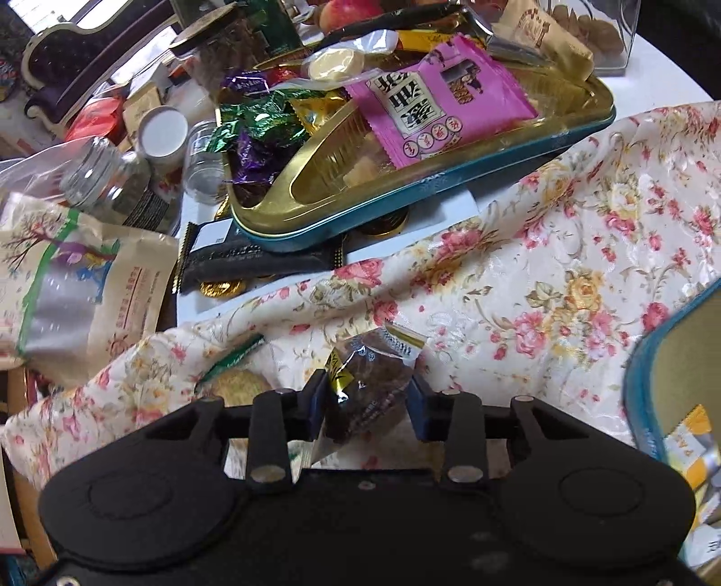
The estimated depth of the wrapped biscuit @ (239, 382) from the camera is 19.6 centimetres.
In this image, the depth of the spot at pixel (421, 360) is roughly 19.5 centimetres.
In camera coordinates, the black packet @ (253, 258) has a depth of 21.1 centimetres.
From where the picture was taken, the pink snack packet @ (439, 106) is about 17.8 centimetres away.
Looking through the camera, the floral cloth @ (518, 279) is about 19.6 centimetres away.
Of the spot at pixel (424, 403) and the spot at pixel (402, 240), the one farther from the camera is the spot at pixel (402, 240).
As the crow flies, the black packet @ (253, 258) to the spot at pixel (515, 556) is 21.1 centimetres.
